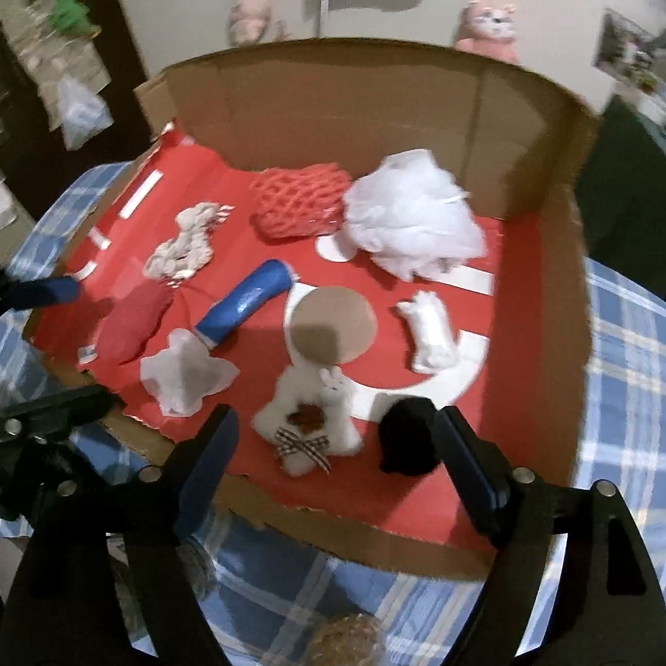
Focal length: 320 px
Prompt: To reach the crumpled white tissue, which way would the shallow cardboard box near (x=337, y=108) need to slide across the image, right or left?
Response: left

Prompt: Picture-wise, does getting the black fuzzy pom to the blue roll require moving it down or up?
Response: up

Prompt: As the image shows it, is the checked bow left or right of the crumpled white tissue?
Response: right

Prompt: quick one: does the crumpled white tissue move right or left to get to the black fuzzy pom?
Response: right

